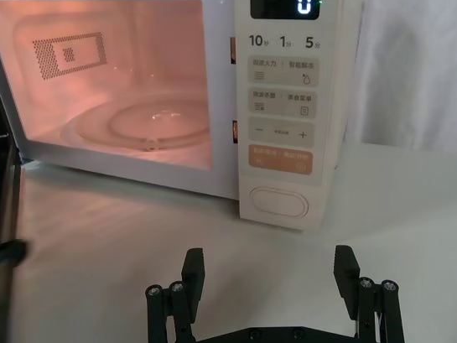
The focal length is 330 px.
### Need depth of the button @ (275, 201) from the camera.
Around 316 mm

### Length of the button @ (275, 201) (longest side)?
Around 56 mm

